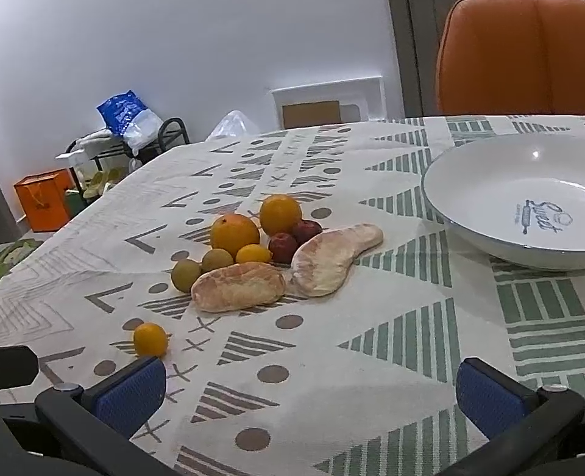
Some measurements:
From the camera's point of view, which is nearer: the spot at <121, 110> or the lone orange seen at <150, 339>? The lone orange seen at <150, 339> sits closer.
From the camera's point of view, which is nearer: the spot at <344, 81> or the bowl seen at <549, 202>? The bowl seen at <549, 202> sits closer.
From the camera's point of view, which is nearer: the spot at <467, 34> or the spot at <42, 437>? The spot at <42, 437> sits closer.
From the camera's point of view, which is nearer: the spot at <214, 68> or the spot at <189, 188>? The spot at <189, 188> sits closer.
